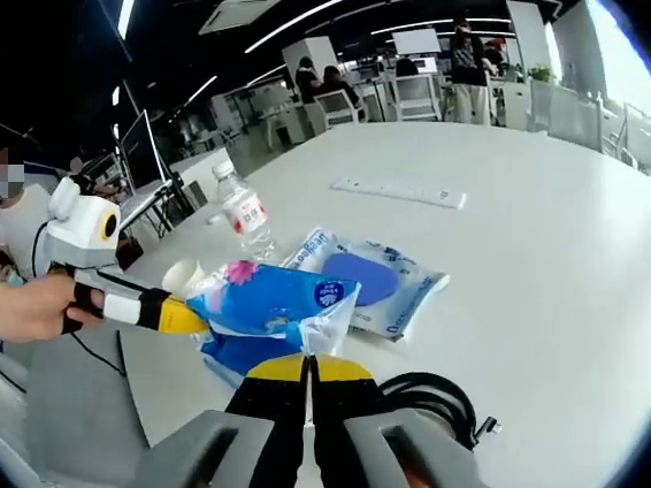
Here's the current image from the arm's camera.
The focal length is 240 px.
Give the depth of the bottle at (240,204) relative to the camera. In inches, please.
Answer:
About 13.7in.
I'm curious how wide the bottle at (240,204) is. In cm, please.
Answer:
My estimate is 5.3cm.
